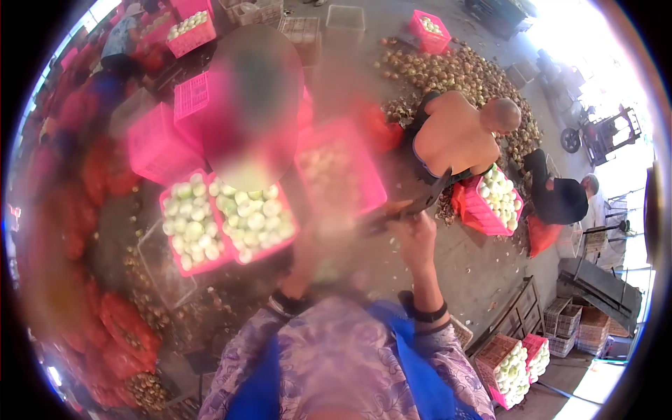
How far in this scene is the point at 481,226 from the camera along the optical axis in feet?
4.344

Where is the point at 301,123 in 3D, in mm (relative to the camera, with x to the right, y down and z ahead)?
(-194, -570, 1260)

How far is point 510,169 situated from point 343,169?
157.7cm

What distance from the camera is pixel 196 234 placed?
919 mm

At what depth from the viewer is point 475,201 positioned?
1.283 m

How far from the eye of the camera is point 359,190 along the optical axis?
121.1 centimetres

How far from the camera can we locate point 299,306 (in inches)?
16.43

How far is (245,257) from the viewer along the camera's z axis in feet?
3.045

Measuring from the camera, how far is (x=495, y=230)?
4.070ft

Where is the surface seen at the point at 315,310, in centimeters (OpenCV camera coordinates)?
(-3.7, 20.6, 42.6)

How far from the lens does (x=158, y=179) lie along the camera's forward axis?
3.612 ft

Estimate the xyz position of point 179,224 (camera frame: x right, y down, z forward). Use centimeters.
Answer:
(-81.7, 5.6, 93.9)

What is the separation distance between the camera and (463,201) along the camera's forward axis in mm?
1329

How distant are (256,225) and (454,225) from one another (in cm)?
131.2

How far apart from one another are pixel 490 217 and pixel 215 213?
69.13 inches
